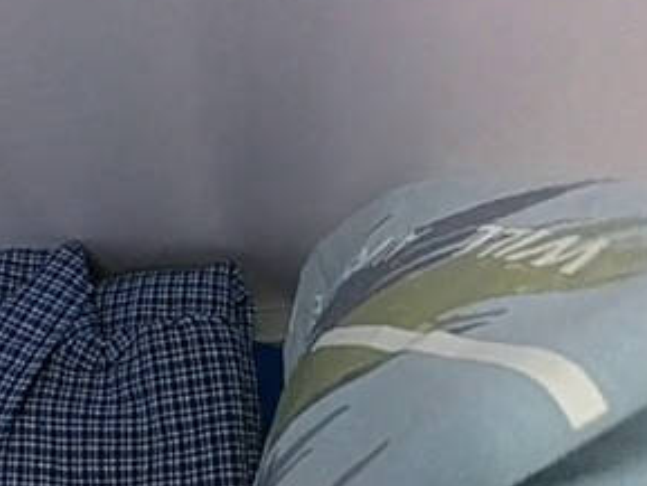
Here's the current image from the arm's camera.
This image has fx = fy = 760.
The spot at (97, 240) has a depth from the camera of 0.372 m.
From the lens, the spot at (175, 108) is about 0.297 m away.
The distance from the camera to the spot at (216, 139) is 0.314 m.
